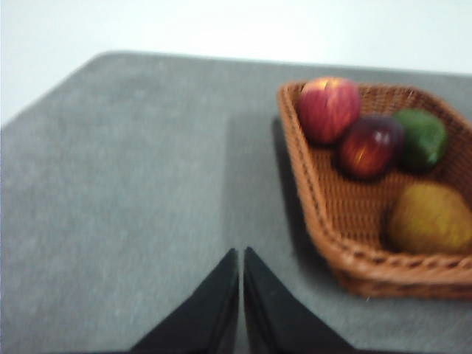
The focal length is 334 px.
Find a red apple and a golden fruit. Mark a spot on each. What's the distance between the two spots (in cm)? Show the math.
Red apple: at (328, 109), depth ≈ 35.1 cm
Golden fruit: at (431, 218), depth ≈ 23.2 cm
Offset in the image plane ≈ 10.7 cm
Depth offset = 35.1 - 23.2 = 11.9 cm
Straight-line distance = √(offset in the image plane² + depth offset²) = √(10.7² + 11.9²) = 16.0 cm
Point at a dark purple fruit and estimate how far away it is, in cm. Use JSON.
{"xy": [369, 146], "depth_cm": 30.8}
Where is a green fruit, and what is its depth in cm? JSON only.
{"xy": [422, 138], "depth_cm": 32.8}
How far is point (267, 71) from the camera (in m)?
0.643
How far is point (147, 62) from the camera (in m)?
0.641
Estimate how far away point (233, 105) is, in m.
0.503
